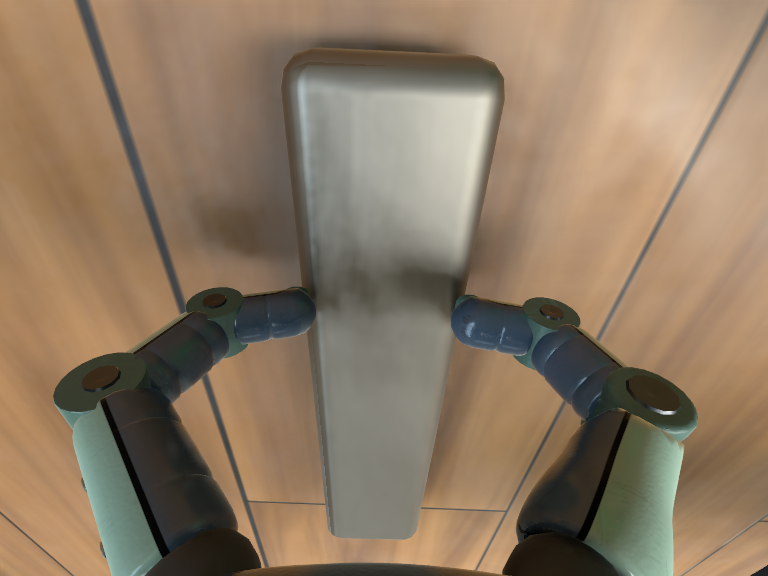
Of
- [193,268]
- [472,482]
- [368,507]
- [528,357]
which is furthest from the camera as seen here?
[472,482]

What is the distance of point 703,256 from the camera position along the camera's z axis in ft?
0.321

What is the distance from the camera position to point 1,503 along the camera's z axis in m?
0.182

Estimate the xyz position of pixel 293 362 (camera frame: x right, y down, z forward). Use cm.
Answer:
(-3.1, 2.5, 12.2)

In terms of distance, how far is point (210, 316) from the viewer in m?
0.068

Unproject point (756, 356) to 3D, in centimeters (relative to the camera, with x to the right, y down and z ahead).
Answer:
(12.3, 2.3, 11.9)

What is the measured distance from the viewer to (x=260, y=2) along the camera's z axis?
0.068 metres

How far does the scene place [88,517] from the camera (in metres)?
0.189

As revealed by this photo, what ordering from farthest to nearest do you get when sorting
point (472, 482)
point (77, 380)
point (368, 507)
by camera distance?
point (472, 482) → point (368, 507) → point (77, 380)

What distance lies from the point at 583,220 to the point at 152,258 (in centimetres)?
11.6

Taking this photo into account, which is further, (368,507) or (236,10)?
(368,507)

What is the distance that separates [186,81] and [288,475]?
0.156 m

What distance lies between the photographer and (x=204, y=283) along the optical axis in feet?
0.343

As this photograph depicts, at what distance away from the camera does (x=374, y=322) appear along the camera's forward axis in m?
0.086

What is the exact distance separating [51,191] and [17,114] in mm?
17

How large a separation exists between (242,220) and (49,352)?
9.0cm

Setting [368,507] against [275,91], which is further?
[368,507]

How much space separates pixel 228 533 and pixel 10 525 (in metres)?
0.263

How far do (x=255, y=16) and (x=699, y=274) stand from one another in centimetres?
12.7

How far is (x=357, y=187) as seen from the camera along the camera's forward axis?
6.8 cm

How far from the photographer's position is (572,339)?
0.222 feet

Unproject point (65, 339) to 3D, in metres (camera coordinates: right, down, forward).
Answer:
(-0.104, 0.017, 0.118)

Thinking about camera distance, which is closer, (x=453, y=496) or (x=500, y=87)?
(x=500, y=87)
